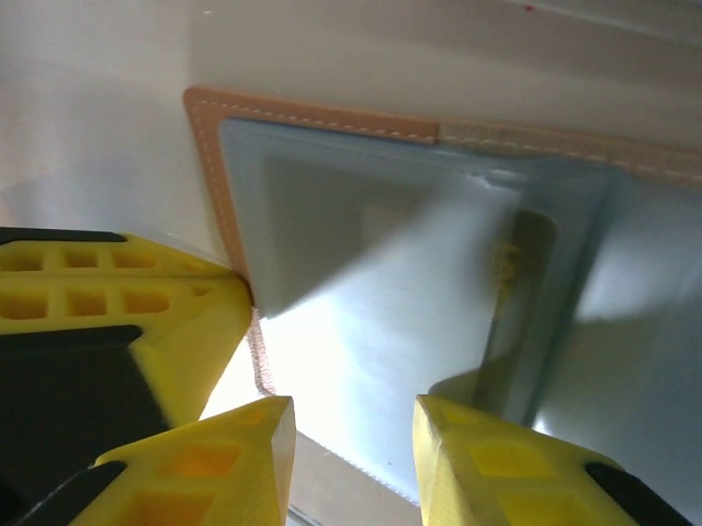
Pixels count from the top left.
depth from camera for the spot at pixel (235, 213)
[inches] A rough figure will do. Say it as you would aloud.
four inches

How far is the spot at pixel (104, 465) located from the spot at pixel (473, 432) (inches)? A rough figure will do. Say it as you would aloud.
two inches

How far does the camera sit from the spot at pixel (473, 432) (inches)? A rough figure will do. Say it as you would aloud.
three inches

